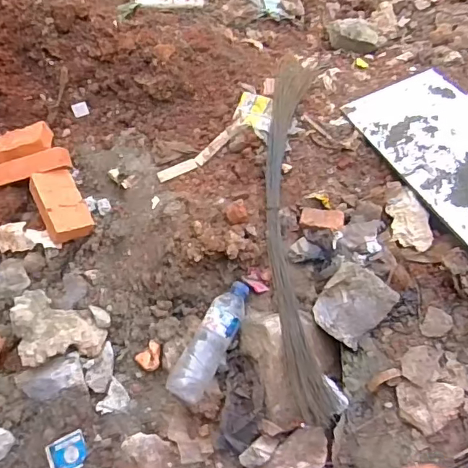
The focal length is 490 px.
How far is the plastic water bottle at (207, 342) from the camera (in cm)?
84.8
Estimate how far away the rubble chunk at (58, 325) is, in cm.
87.0
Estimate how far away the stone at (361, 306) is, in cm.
85.4
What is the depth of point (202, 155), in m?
1.034
